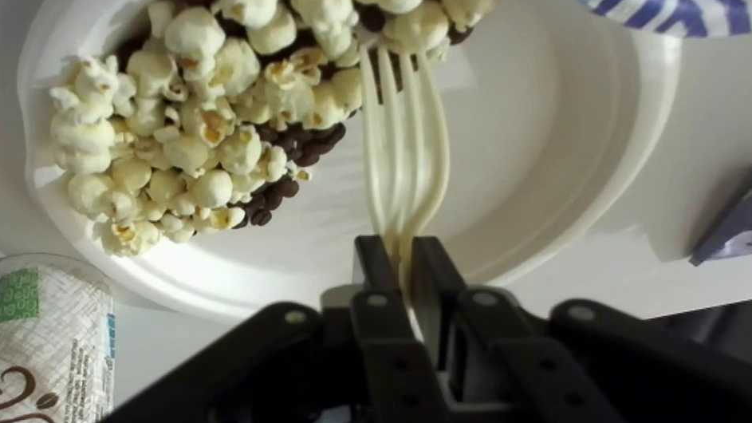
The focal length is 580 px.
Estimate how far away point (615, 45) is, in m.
0.177
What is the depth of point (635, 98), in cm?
18.8
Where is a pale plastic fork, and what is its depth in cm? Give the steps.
Pixel: (403, 124)
Edges: (402, 55), (411, 258)
Size in the image = sqrt((411 - 402)^2 + (258 - 55)^2) = 203 px
Actual size ≈ 5.9 cm
Distance from the camera = focal length * actual size / size in the image = 580 * 5.9 / 203 = 16.9 cm
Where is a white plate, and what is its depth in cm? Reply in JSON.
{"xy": [558, 82], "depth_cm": 20.2}
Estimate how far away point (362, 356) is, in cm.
10.1
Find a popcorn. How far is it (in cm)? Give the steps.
Pixel: (271, 38)
Edges: (254, 48), (293, 18)
Size in the image = sqrt((293 - 254)^2 + (48 - 18)^2) = 49 px
Actual size ≈ 1.4 cm
Distance from the camera = focal length * actual size / size in the image = 580 * 1.4 / 49 = 16.6 cm
